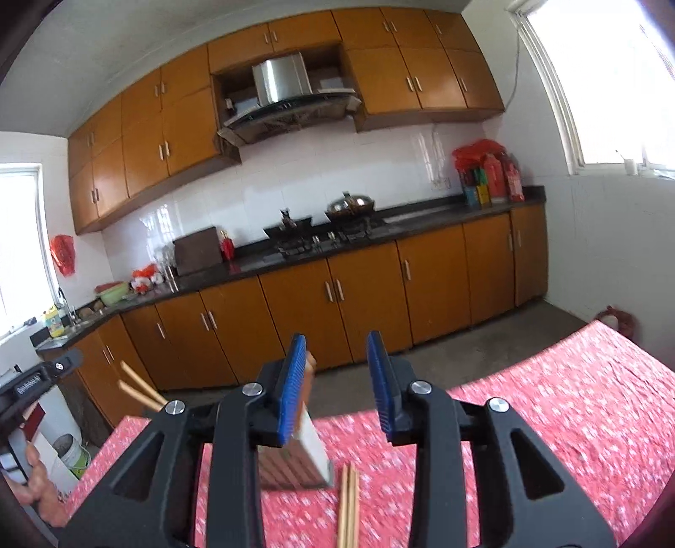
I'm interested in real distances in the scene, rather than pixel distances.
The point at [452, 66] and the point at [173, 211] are 239.5 cm apart.
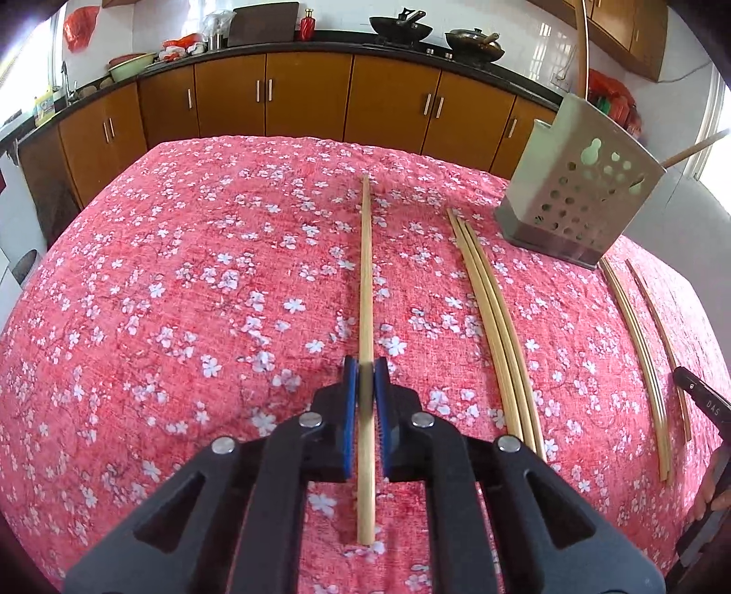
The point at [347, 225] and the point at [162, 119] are 156.8 cm apart.
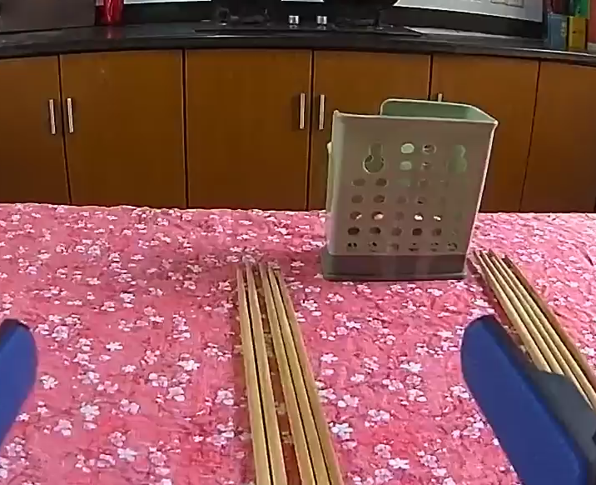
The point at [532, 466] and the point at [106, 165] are 155.5 cm apart.
